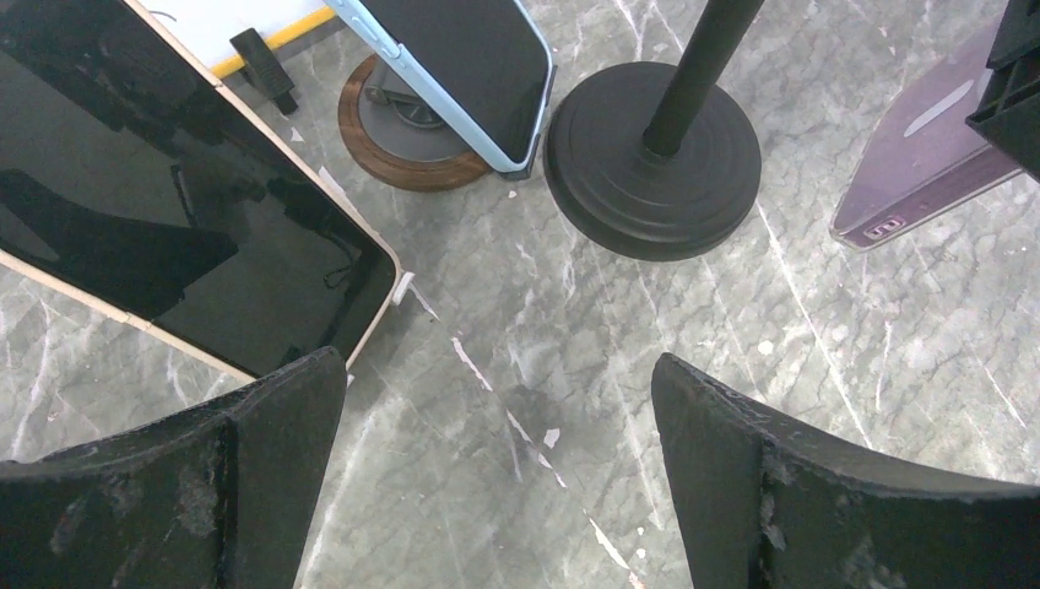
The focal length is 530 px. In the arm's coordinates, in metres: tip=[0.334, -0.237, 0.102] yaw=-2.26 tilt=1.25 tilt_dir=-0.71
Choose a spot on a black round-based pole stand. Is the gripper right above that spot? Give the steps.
Black round-based pole stand: pixel (651, 141)
Going straight down, the gripper lands at: (493, 410)
Gap right in the picture ≈ 0.072 m
Gap up in the picture ≈ 0.124 m
Picture right, in the arm's axes = (cos(yaw), sin(yaw)) = (cos(-2.26), sin(-2.26)) = (-0.636, -0.772)
Picture up, in the arm's axes = (-sin(yaw), cos(yaw)) = (0.772, -0.636)
Move = gap right × picture right + gap up × picture up = 0.072 × (-0.636, -0.772) + 0.124 × (0.772, -0.636) = (0.050, -0.134) m
Goal = tip + move = (0.334, -0.237) + (0.050, -0.134) = (0.384, -0.371) m
Distance to move = √(0.050² + (-0.134)²) = 0.143 m
Lined up (within 0.02 m)? 0.143 ≥ 0.02, so no
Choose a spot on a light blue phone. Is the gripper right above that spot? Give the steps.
Light blue phone: pixel (464, 48)
Going straight down, the gripper lands at: (493, 410)
Gap right in the picture ≈ -0.017 m
Gap up in the picture ≈ 0.137 m
Picture right, in the arm's axes = (cos(yaw), sin(yaw)) = (cos(-2.26), sin(-2.26)) = (-0.636, -0.772)
Picture up, in the arm's axes = (-sin(yaw), cos(yaw)) = (0.772, -0.636)
Move = gap right × picture right + gap up × picture up = -0.017 × (-0.636, -0.772) + 0.137 × (0.772, -0.636) = (0.117, -0.074) m
Goal = tip + move = (0.334, -0.237) + (0.117, -0.074) = (0.451, -0.311) m
Distance to move = √(0.117² + (-0.074)²) = 0.138 m
Lined up (within 0.02 m)? 0.138 ≥ 0.02, so no
